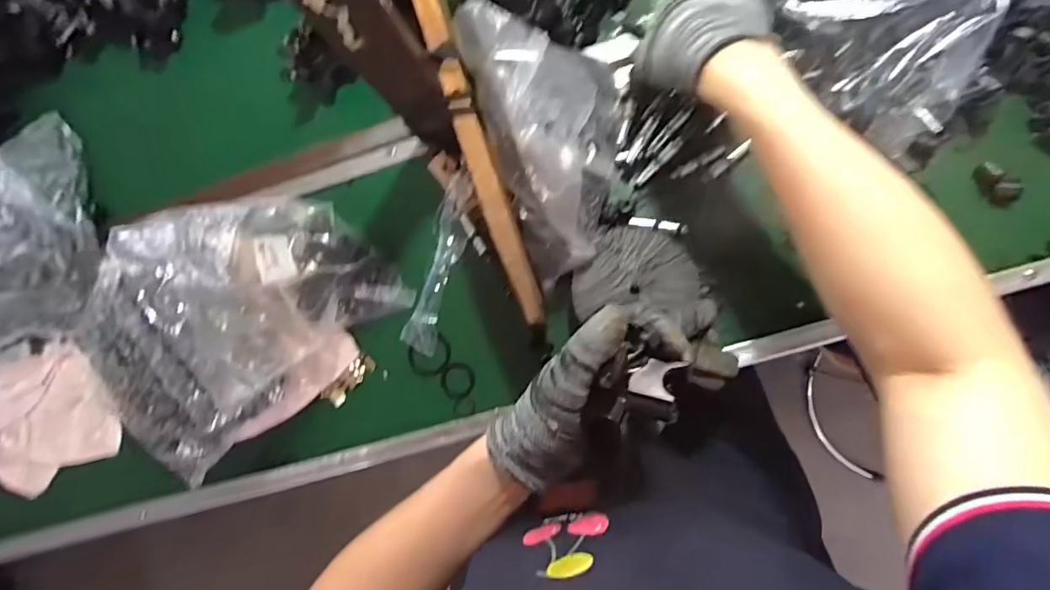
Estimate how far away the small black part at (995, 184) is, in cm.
41.9
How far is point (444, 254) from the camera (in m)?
0.460
